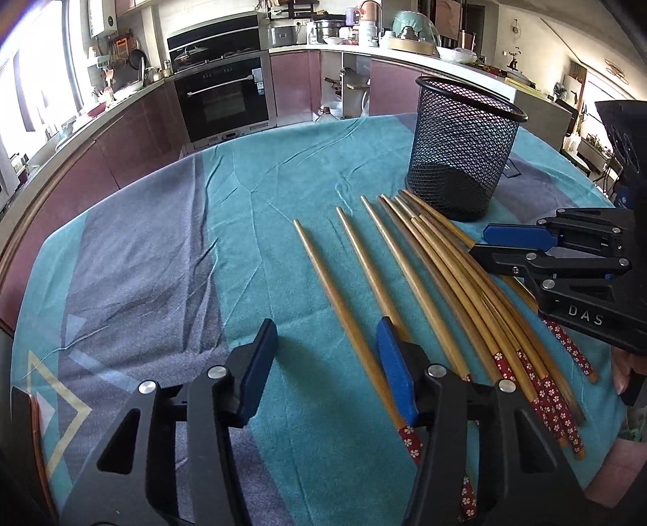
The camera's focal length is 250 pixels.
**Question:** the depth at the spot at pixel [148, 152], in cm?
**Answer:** 108.3

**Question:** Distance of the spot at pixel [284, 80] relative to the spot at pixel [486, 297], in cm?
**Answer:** 233.4

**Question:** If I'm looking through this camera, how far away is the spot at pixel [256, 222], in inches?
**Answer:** 6.7

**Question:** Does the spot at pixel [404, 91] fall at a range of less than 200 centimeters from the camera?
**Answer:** Yes

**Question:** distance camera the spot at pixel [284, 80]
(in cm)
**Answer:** 174.5

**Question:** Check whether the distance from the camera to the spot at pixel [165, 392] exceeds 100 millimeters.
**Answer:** No

